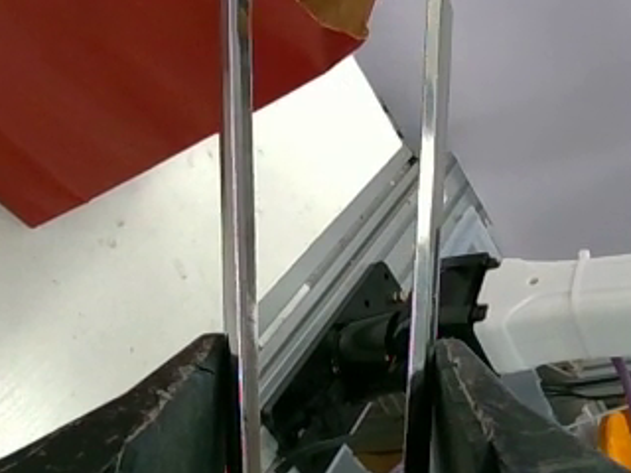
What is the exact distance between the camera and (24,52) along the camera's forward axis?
0.328 meters

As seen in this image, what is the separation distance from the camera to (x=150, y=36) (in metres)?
0.294

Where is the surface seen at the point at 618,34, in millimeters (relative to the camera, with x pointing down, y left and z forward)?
(-178, -267, 673)

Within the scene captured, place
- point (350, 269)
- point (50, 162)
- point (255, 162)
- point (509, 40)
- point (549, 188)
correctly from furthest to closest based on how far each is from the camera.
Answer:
point (549, 188), point (509, 40), point (350, 269), point (255, 162), point (50, 162)

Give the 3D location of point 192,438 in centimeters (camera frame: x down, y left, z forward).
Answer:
(3.1, 1.9, 11.9)

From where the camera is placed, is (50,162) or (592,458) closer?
(592,458)

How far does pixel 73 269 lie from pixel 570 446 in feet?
1.368

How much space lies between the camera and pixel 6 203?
0.441 meters

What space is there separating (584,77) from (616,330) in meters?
0.326

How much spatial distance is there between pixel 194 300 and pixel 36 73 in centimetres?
22.2

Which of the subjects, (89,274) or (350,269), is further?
(350,269)

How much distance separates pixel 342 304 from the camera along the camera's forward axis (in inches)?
24.73

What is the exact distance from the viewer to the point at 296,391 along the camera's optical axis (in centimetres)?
56.2

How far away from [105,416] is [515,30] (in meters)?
0.682

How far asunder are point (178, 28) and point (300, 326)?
13.46 inches

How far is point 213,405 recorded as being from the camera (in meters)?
0.134

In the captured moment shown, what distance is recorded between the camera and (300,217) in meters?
0.627

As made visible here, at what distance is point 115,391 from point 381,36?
0.447 m

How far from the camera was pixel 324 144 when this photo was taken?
67.3 centimetres

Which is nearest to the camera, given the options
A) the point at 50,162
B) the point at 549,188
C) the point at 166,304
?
the point at 50,162

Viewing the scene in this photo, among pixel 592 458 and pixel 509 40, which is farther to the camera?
pixel 509 40

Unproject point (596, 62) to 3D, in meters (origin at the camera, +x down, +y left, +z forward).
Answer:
(-0.158, -0.255, 0.695)

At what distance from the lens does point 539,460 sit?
8.3cm
